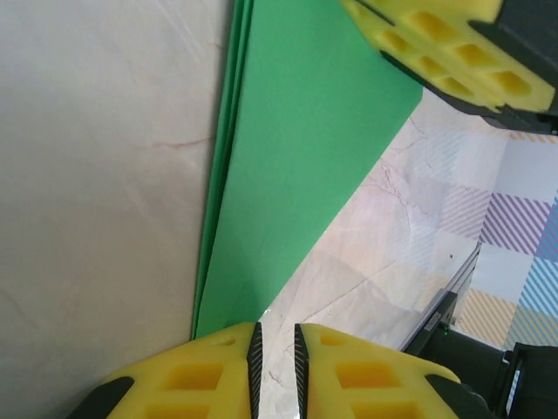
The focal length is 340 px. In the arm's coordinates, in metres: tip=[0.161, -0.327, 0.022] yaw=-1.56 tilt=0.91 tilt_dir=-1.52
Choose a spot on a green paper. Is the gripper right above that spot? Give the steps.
Green paper: pixel (324, 105)
Where the gripper would land: (254, 327)
Gap right in the image: about 0.031 m
Gap up in the image: about 0.058 m
Image right, in the arm's axes = (cos(yaw), sin(yaw)) = (cos(-1.56), sin(-1.56)) = (0.011, -1.000)
Image up, in the arm's axes = (-sin(yaw), cos(yaw)) = (1.000, 0.011)
Move = gap right * image right + gap up * image up = 0.031 * (0.011, -1.000) + 0.058 * (1.000, 0.011) = (0.058, -0.030) m
Target = tip + move = (0.161, -0.327) + (0.058, -0.030) = (0.219, -0.357) m
Length of the move = sqrt(0.058^2 + (-0.030)^2) = 0.065 m
Lined up (within 0.02 m)? 0.065 >= 0.02, so no
